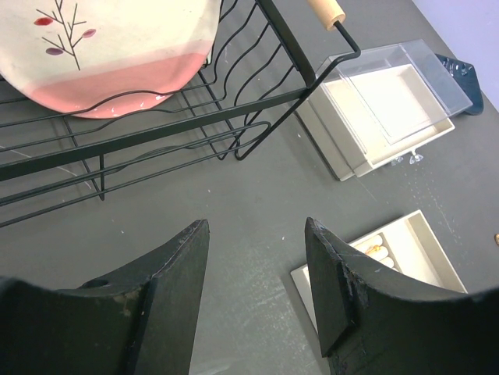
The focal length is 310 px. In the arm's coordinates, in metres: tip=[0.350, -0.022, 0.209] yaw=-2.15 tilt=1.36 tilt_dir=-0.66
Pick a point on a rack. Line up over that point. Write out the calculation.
Rack: pixel (56, 155)
Spot straight below the gripper: (192, 287)
Gap right in the image ~ -0.103 m
Gap up in the image ~ 0.039 m
Image right, in the arm's axes = (cos(yaw), sin(yaw)) = (cos(-2.15), sin(-2.15)) = (-0.547, -0.837)
Image up, in the arm's axes = (-sin(yaw), cos(yaw)) = (0.837, -0.547)
Move = gap right * image right + gap up * image up = -0.103 * (-0.547, -0.837) + 0.039 * (0.837, -0.547) = (0.089, 0.065) m
Target = tip + move = (0.350, -0.022) + (0.089, 0.065) = (0.439, 0.043) m
Distance to move = sqrt(0.089**2 + 0.065**2) = 0.110 m
Lined up already (within 0.02 m)? 0.110 >= 0.02, so no
